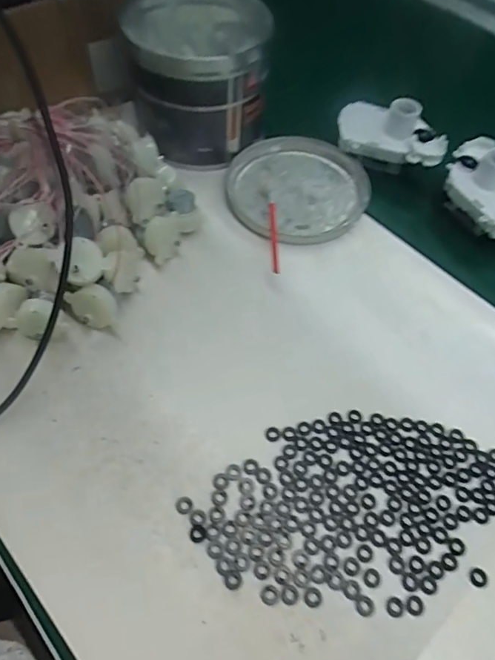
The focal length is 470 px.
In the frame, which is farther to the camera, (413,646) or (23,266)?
(23,266)

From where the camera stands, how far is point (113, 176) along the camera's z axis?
379 millimetres

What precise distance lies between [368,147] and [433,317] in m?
0.187

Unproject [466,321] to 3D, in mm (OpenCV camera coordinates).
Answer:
(171, -6, 369)

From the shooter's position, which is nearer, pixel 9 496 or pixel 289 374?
pixel 9 496

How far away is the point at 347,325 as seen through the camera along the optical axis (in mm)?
370

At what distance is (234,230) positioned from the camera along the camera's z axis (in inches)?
16.36

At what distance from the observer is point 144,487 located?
28.7 cm

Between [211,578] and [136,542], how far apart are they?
0.049 metres

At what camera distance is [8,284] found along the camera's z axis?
33.6 cm

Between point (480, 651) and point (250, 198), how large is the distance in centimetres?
37.5

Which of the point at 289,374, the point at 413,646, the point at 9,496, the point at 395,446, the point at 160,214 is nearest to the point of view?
the point at 413,646

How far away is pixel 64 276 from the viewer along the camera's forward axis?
1.053 feet

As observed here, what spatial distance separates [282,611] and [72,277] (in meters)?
0.251

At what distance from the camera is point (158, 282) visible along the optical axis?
382mm

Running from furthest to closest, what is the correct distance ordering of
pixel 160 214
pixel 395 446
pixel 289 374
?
pixel 160 214, pixel 289 374, pixel 395 446

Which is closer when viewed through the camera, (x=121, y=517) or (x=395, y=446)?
(x=121, y=517)

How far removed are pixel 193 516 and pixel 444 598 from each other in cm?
15.5

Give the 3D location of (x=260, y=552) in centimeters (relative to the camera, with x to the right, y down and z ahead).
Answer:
(0.8, 13.4, 27.2)

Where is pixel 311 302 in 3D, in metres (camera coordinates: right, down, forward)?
(0.052, -0.022, 0.379)

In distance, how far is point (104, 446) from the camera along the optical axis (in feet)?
0.992

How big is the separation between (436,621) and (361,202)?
0.335m

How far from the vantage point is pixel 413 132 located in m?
0.456
